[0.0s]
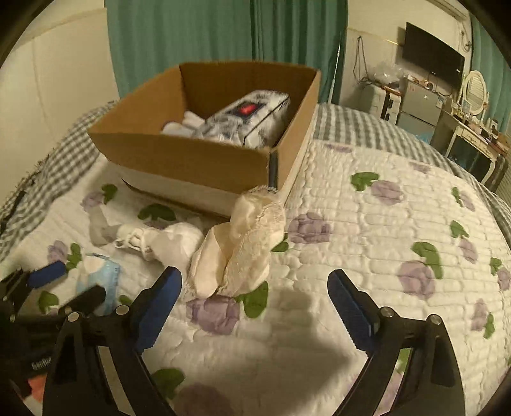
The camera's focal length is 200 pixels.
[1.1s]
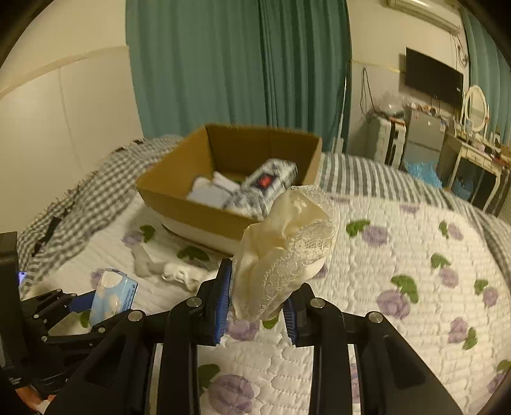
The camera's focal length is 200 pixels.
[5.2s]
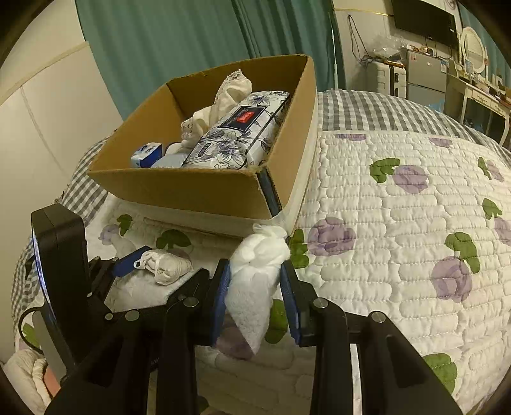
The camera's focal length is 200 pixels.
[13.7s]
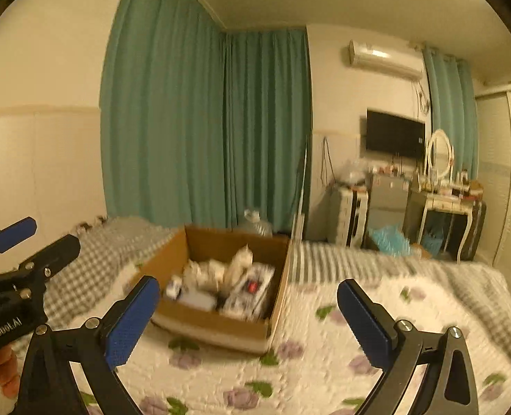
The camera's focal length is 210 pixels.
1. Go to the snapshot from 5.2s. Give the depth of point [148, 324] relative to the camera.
Approximately 62 mm.
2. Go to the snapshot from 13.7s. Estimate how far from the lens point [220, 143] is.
Approximately 2095 mm.
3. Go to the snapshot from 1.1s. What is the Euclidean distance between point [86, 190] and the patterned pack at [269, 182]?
Approximately 418 mm.
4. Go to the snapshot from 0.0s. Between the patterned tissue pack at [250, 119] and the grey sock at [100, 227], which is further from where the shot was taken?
The grey sock.
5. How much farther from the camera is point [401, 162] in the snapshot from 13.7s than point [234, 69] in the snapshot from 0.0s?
1603 mm.
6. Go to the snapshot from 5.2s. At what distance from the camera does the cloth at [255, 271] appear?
Approximately 106 mm.
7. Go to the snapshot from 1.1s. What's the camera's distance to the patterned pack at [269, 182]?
Approximately 238 mm.
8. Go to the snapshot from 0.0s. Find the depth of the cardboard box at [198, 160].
Approximately 124 mm.
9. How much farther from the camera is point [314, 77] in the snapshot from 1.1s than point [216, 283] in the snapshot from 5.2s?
1500 mm.
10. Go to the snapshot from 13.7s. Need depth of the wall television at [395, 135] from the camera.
Approximately 1751 mm.
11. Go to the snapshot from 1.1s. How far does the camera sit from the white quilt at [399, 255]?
Approximately 218 mm.
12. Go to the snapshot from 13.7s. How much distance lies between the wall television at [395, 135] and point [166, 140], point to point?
Approximately 2081 mm.
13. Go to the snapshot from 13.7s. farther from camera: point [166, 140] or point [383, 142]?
Point [383, 142].
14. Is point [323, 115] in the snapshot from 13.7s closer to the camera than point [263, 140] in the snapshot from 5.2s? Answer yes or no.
No.
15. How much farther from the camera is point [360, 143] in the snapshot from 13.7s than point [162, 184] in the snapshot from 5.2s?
1797 mm.
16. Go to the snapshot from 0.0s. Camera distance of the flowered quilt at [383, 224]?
Approximately 172 mm.
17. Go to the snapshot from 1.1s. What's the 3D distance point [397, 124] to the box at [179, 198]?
Approximately 1723 mm.
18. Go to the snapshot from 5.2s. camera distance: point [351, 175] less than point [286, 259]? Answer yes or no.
No.
